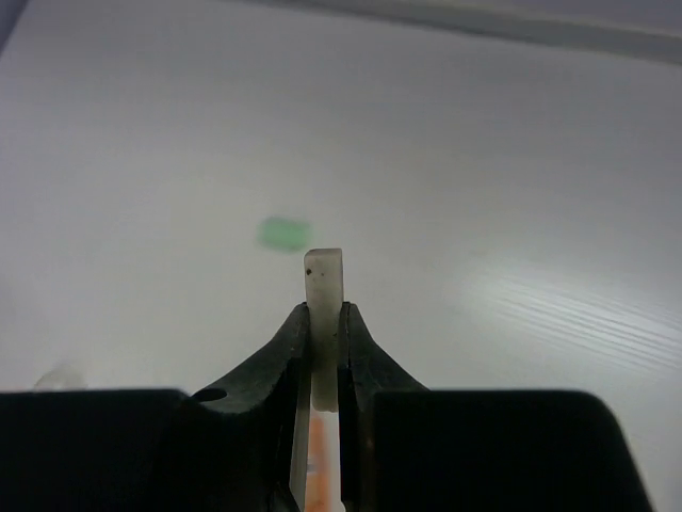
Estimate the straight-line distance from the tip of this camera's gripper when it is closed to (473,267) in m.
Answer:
0.215

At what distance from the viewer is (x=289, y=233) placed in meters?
0.380

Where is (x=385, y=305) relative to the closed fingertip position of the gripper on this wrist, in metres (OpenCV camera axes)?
(0.040, 0.019, 0.196)

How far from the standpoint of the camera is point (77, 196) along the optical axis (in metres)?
0.453

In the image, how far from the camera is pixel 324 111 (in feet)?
1.310

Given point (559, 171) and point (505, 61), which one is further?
point (505, 61)

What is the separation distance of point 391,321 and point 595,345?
0.488ft

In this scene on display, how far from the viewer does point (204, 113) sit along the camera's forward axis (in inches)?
17.10

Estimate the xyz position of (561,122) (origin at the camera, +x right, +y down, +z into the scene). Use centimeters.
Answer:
(17.8, -11.2, 34.1)

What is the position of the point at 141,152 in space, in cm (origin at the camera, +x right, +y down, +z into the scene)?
(-21.5, -11.4, 44.5)

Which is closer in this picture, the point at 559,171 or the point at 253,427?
the point at 253,427

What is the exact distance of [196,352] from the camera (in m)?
0.378

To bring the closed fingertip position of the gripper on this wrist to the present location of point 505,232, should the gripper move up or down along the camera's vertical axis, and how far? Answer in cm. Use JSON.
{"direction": "up", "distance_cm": 4.1}

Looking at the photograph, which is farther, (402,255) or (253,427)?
(402,255)

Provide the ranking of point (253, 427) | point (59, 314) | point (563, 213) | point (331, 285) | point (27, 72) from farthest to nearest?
point (27, 72) → point (59, 314) → point (563, 213) → point (331, 285) → point (253, 427)

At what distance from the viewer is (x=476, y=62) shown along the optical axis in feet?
1.219

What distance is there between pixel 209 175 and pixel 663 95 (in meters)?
0.396

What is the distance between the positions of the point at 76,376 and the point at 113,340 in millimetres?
51

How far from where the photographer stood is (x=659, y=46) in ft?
1.120

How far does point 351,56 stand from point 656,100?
0.857ft

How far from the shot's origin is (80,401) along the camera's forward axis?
0.034 m

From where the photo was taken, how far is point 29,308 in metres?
0.437

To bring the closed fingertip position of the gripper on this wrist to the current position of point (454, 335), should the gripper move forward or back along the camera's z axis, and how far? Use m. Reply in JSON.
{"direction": "forward", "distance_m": 0.178}

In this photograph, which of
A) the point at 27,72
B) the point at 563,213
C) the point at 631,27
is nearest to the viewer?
the point at 563,213

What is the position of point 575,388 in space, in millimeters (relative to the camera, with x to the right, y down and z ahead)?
(167, 93, 298)

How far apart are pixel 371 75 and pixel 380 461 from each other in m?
0.410

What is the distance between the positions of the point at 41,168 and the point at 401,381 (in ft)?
1.793
